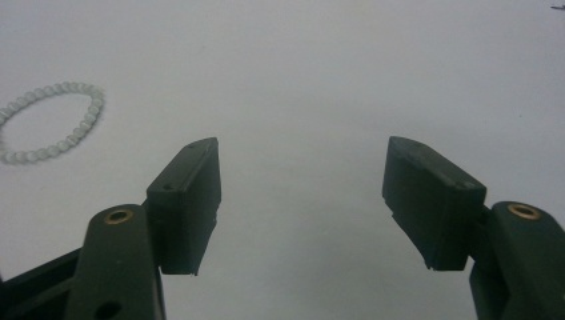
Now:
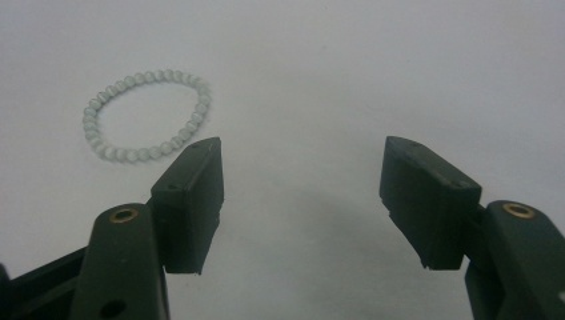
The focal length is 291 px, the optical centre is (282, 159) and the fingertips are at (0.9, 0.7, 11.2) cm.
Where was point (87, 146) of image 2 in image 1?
out of view
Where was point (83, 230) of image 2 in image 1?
out of view
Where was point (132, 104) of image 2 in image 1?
[34, 115]
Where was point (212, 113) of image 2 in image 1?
[106, 113]
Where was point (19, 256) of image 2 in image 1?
out of view
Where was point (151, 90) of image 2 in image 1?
[52, 101]
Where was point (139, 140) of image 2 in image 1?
[38, 143]
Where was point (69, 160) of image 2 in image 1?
out of view
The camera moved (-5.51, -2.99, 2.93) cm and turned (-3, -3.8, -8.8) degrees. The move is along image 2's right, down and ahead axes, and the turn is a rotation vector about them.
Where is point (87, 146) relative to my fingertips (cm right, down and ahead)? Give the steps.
Same point in image 1: out of view, so can't triangulate
Depth ≈ 15.1 cm
Right of the camera = (x - centre x) * depth / focal length = (87 - 282) * 15.1 / 291 = -10.1 cm
Down from the camera = (y - centre y) * depth / focal length = (146 - 159) * 15.1 / 291 = -0.7 cm
From the fingertips = (right, down, depth) - fingertips = (-10.1, -0.7, 15.1) - (0.9, 0.7, 11.2) = (-11.0, -1.4, 3.9) cm
Would the fingertips close on that exact spot? no
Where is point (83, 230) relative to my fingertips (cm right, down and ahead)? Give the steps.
Same point in image 1: out of view, so can't triangulate
Depth ≈ 13.1 cm
Right of the camera = (x - centre x) * depth / focal length = (83 - 282) * 13.1 / 291 = -9.0 cm
Down from the camera = (y - centre y) * depth / focal length = (230 - 159) * 13.1 / 291 = 3.2 cm
From the fingertips = (right, down, depth) - fingertips = (-9.0, 3.2, 13.1) - (0.9, 0.7, 11.2) = (-9.9, 2.5, 1.9) cm
Would the fingertips close on that exact spot? no
